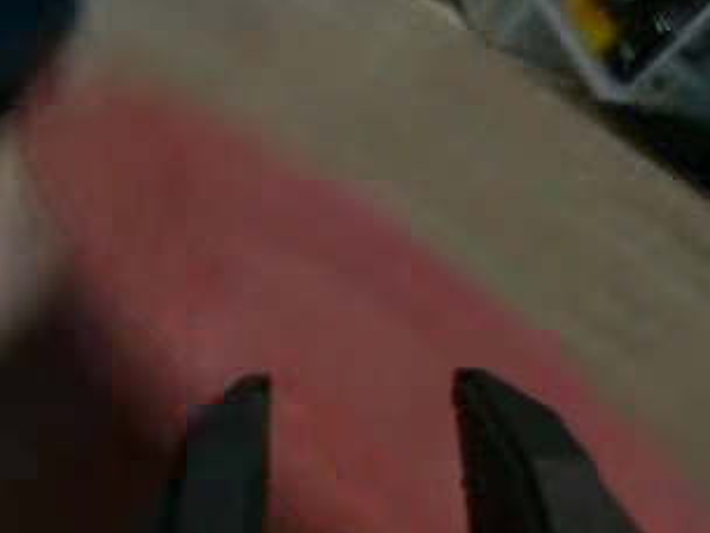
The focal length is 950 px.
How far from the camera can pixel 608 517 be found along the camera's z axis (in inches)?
3.18

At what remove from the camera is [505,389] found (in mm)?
100

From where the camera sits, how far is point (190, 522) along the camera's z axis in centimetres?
7.5

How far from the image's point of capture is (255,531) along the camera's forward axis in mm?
78

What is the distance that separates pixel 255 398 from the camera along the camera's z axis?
0.315ft

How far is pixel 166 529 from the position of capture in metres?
0.075

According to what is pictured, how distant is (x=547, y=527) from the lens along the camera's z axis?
7.7 centimetres

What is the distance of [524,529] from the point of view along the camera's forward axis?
7.9 centimetres
